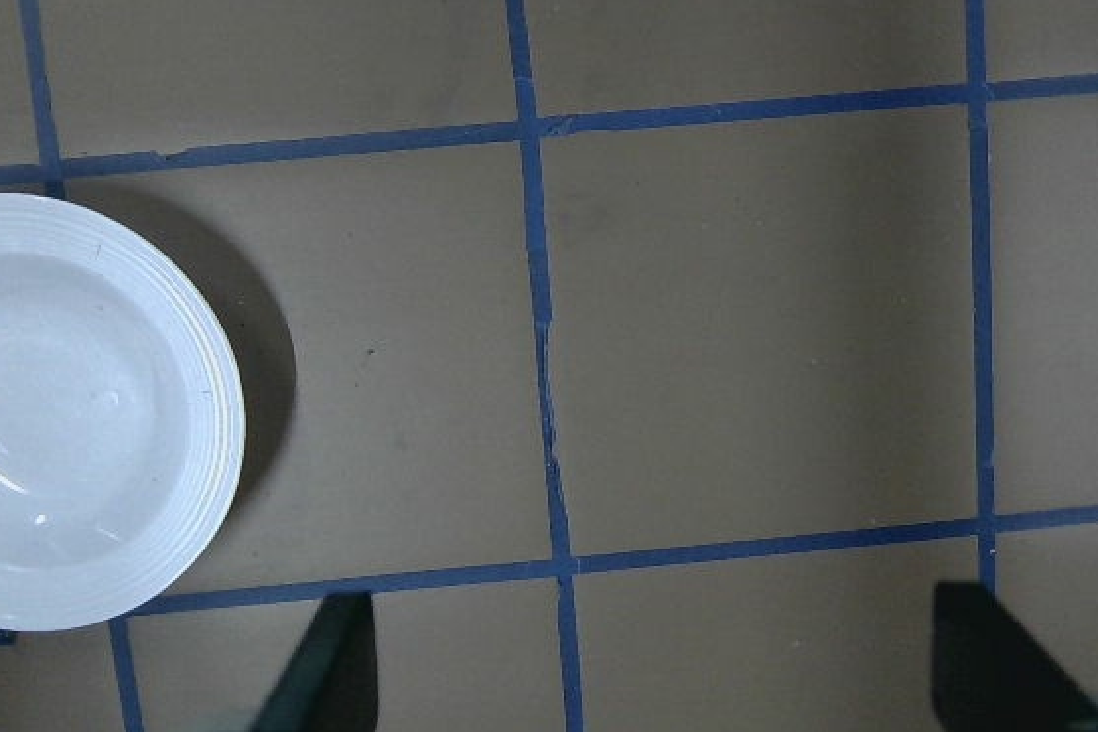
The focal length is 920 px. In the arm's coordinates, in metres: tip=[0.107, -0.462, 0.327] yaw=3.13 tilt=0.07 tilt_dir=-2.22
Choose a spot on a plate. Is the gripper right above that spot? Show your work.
Plate: pixel (95, 423)
Where the gripper would land: (579, 349)
Gap right in the picture ≈ -0.255 m
Gap up in the picture ≈ -0.032 m
Picture right, in the arm's axes = (cos(yaw), sin(yaw)) = (cos(3.13), sin(3.13)) = (-1.000, 0.012)
Picture up, in the arm's axes = (-sin(yaw), cos(yaw)) = (-0.012, -1.000)
Move = gap right × picture right + gap up × picture up = -0.255 × (-1.000, 0.012) + (-0.032) × (-0.012, -1.000) = (0.255, 0.029) m
Target = tip + move = (0.107, -0.462) + (0.255, 0.029) = (0.362, -0.433) m
Length of the move = √(0.255² + 0.029²) = 0.257 m
Lined up (within 0.02 m)? 0.257 ≥ 0.02, so no
